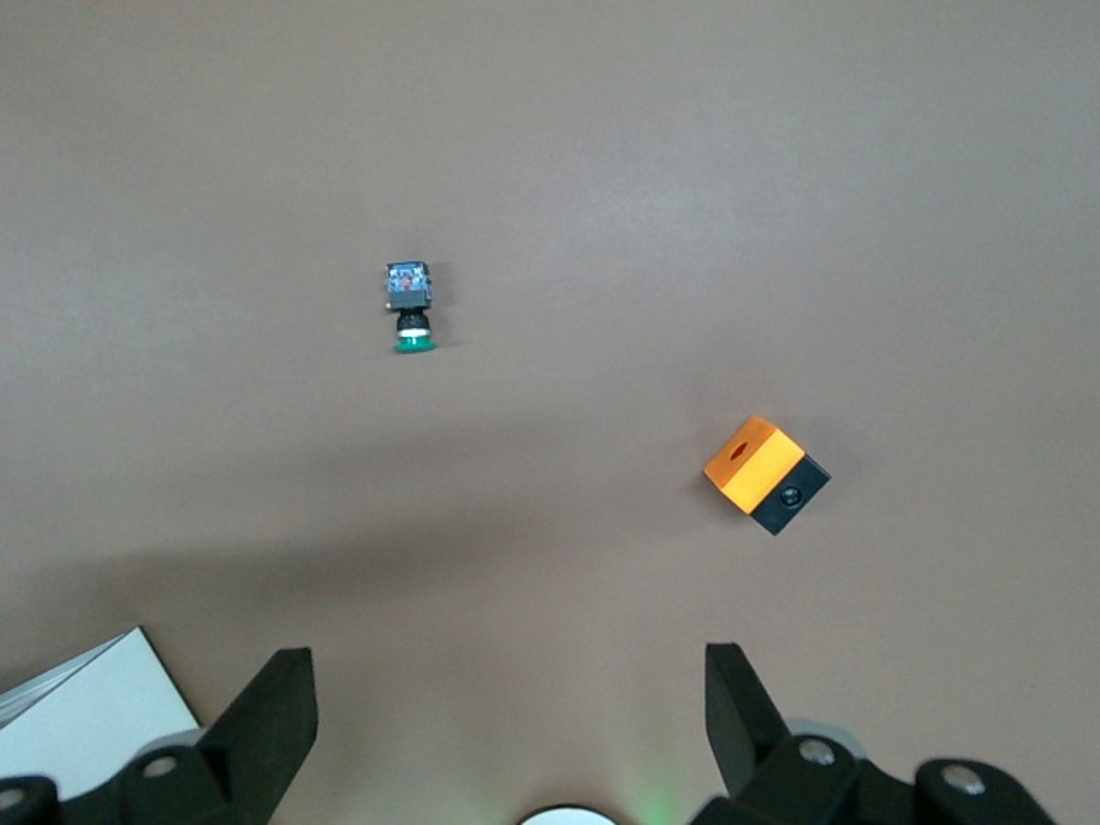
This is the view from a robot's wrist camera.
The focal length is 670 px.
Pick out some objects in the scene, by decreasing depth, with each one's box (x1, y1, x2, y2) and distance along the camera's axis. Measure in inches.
- small blue electronic component: [387, 261, 437, 354], 23.2 in
- orange and black block: [705, 416, 830, 535], 22.2 in
- white paper stack: [0, 629, 198, 799], 22.0 in

